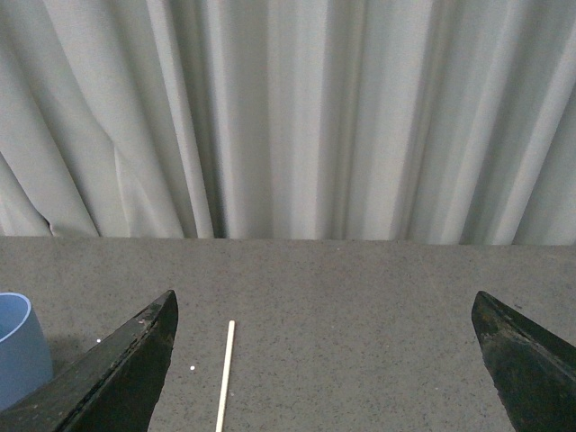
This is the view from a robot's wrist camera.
[request] Tell me by how much the point at <334, 220> is farther from the camera than the point at <436, 109>. I need it in millimeters.
[reply] about 96 millimeters
[request] Guess how far the point at <112, 170> is from the lens. I need it in millimeters.
[reply] about 601 millimeters
[request] distance camera the point at <522, 310>
I need it in millimeters.
[reply] about 488 millimeters
[request] distance from camera to the chopstick located at <224, 375> (millimeters)?
[reply] about 400 millimeters
[request] depth from camera for the point at <494, 279>
I need it in millimeters.
[reply] about 547 millimeters
